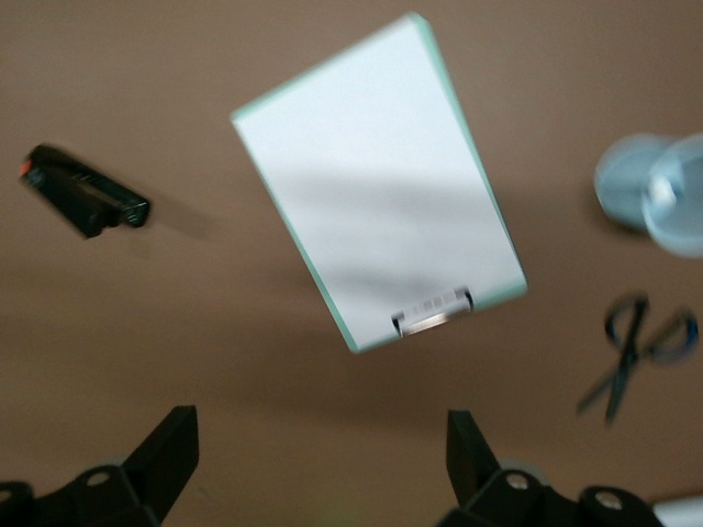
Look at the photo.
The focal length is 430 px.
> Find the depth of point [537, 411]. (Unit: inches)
about 20.6 inches
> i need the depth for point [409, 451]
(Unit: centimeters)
about 56.1 centimeters
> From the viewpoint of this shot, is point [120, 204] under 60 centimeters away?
yes
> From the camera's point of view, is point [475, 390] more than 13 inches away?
yes
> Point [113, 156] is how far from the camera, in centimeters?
about 48.9 centimeters
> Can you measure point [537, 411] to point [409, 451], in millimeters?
about 172 millimeters
